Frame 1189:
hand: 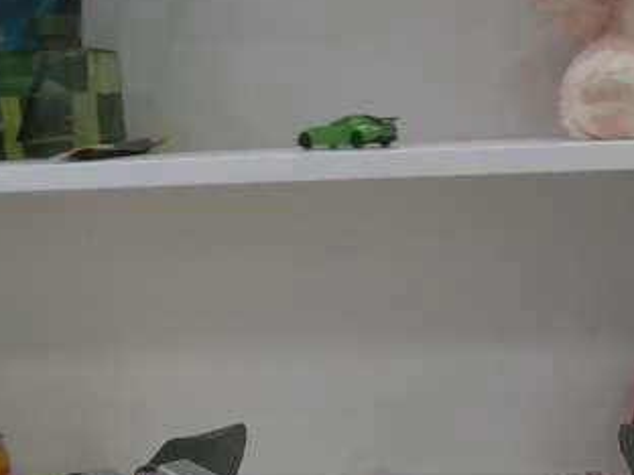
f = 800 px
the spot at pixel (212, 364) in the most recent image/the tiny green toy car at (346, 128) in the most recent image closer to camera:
The tiny green toy car at (346, 128) in the most recent image.
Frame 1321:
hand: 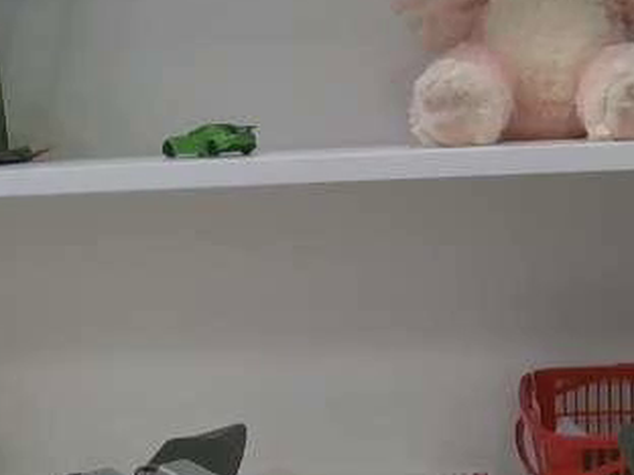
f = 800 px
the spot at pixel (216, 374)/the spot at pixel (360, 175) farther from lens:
The spot at pixel (216, 374).
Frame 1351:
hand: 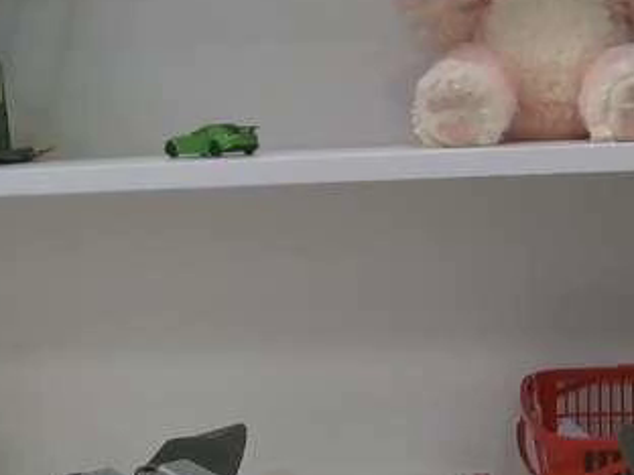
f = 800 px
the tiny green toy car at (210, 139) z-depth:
61.4 cm.
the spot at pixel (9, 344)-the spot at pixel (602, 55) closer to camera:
The spot at pixel (602, 55).
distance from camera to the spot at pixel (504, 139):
62.7 cm.
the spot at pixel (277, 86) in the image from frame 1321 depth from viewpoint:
78.2 cm.
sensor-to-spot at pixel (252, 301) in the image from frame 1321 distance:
82.0 cm.
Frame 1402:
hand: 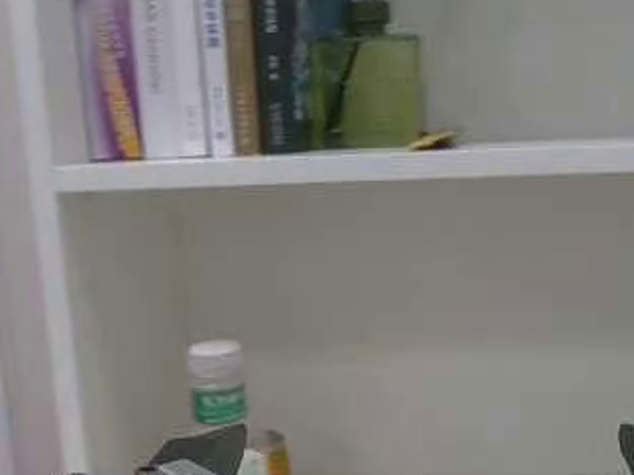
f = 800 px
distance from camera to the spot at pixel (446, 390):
80.2 cm.
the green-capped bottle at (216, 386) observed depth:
60.6 cm.
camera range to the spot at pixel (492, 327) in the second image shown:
78.3 cm.
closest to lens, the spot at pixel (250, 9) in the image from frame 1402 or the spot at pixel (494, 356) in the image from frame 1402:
The spot at pixel (250, 9) in the image from frame 1402.
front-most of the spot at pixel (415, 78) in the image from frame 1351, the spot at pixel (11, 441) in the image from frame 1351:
The spot at pixel (415, 78) in the image from frame 1351.
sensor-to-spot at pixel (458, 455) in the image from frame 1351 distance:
80.8 cm.
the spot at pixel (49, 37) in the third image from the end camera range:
81.3 cm.
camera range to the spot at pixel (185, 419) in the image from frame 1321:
85.1 cm.
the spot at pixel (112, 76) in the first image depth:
69.5 cm.
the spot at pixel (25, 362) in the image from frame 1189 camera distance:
86.9 cm.
